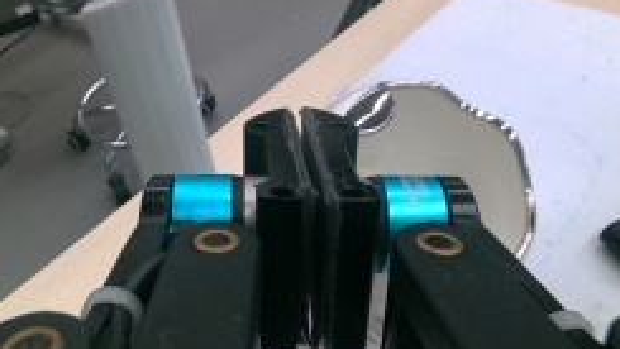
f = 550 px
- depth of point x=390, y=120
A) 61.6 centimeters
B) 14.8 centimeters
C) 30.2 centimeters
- C
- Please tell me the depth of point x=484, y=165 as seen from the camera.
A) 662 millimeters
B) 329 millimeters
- B
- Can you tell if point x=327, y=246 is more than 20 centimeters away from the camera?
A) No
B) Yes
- A
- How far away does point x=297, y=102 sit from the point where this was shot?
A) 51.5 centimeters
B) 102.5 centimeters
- A
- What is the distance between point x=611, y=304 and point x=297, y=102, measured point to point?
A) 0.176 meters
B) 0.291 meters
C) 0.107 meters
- B
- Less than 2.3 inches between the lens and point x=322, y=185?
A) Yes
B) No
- B
